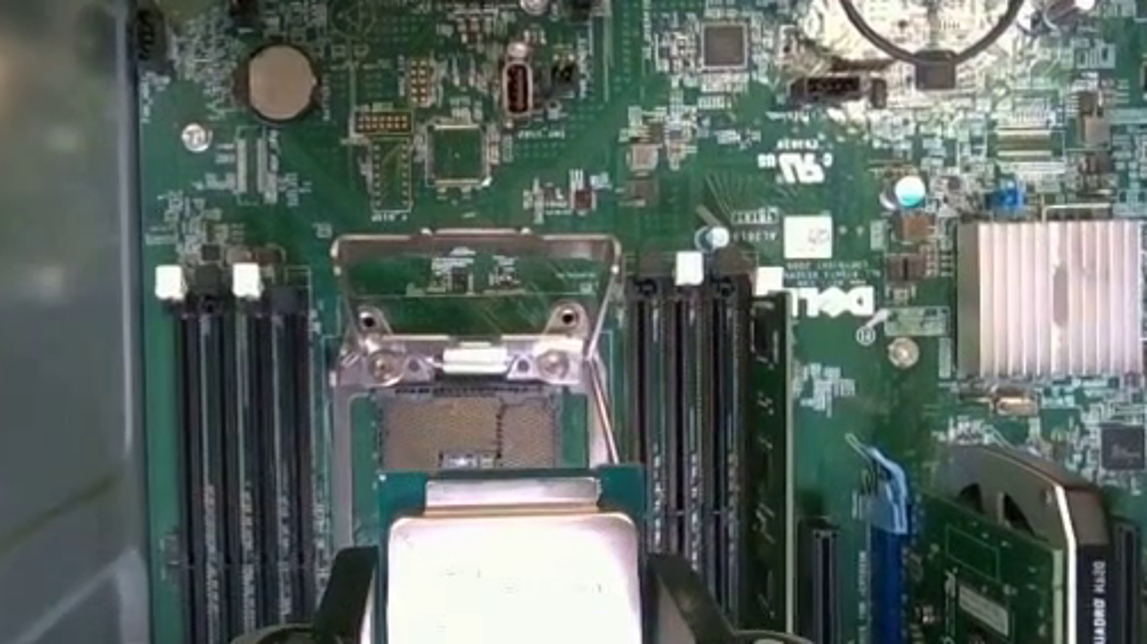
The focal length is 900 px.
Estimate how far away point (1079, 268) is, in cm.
23.8
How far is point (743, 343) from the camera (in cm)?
24.3
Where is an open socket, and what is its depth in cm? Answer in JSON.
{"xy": [467, 423], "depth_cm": 24.9}
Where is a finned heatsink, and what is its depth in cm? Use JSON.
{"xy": [1054, 298], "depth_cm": 23.8}
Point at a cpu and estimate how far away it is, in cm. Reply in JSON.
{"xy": [515, 638], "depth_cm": 13.3}
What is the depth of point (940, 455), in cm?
25.0
